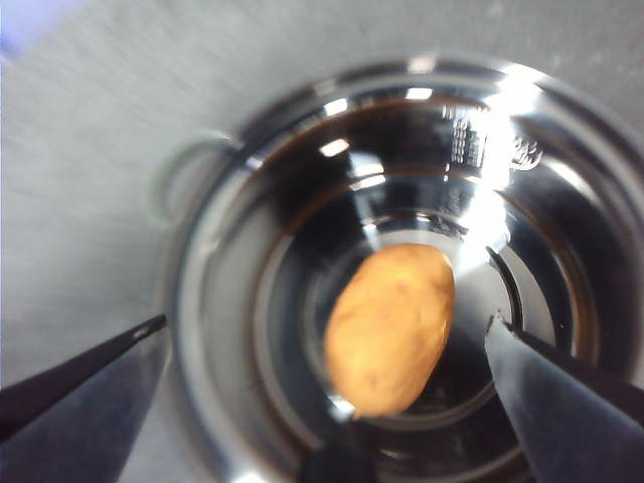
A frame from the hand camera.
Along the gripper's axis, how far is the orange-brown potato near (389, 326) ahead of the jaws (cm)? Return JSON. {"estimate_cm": 7.2}
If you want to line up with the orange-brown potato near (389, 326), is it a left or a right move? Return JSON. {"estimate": "right"}
